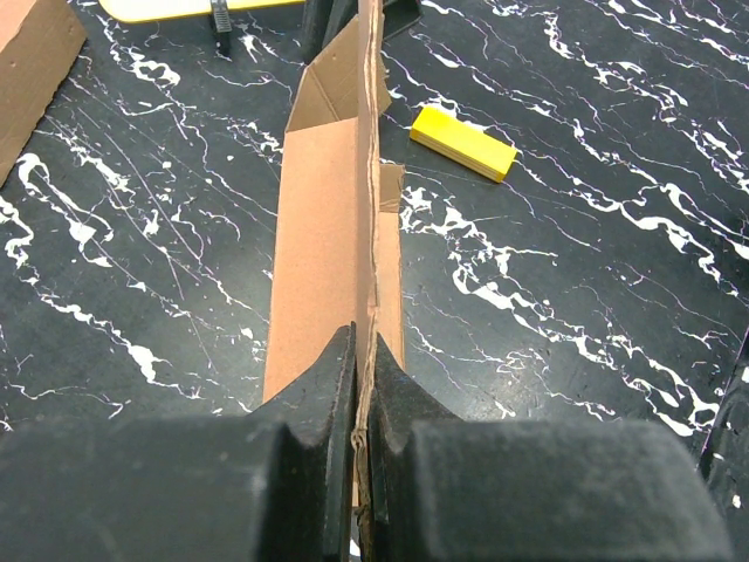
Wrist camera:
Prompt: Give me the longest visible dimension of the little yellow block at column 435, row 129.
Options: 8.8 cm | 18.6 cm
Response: 8.8 cm

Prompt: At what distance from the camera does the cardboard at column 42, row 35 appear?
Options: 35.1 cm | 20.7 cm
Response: 35.1 cm

